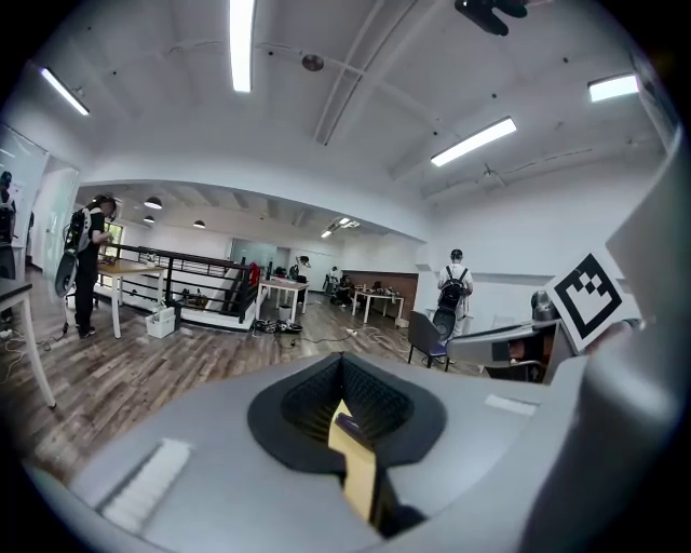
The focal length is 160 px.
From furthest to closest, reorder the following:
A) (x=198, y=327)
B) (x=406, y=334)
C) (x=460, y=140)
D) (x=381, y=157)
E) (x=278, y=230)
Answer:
(x=278, y=230)
(x=406, y=334)
(x=381, y=157)
(x=198, y=327)
(x=460, y=140)

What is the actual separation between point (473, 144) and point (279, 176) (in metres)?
3.028

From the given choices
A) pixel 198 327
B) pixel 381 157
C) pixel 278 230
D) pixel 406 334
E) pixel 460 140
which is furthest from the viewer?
pixel 278 230

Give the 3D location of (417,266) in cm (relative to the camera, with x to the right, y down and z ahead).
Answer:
(194.5, -21.1, 403.2)

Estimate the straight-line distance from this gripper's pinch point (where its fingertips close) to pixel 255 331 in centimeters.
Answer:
290.5

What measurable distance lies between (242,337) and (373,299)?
487.2 centimetres

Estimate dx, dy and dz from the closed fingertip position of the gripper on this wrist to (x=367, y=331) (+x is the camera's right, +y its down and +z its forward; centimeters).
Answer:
(56.2, 125.3, 349.2)

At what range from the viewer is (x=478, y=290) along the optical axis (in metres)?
2.756

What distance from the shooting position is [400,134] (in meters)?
2.303

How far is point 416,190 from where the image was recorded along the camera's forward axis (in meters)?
3.667

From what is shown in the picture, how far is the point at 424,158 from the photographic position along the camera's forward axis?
2588mm

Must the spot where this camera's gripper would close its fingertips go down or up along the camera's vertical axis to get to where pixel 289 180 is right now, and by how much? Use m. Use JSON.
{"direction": "up", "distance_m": 1.705}

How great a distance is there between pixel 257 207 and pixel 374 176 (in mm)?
4330

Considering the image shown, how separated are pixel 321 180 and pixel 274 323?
2763mm

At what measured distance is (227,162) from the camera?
2135mm

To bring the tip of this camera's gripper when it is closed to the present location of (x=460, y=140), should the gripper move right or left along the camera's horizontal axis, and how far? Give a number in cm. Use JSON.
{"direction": "right", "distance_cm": 157.9}

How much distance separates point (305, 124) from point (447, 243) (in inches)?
155.87

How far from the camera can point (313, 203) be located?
274.7 centimetres

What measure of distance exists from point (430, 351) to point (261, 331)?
2519 mm

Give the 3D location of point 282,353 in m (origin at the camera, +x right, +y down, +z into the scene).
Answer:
(-0.794, 1.046, 1.946)

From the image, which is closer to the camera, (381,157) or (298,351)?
(298,351)

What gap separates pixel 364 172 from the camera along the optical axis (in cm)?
311.7

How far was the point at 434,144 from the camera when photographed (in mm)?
2274

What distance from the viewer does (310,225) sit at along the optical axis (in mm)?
6052

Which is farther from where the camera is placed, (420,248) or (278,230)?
(278,230)

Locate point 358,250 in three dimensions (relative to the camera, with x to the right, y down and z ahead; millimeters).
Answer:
(667, -1006, 6649)
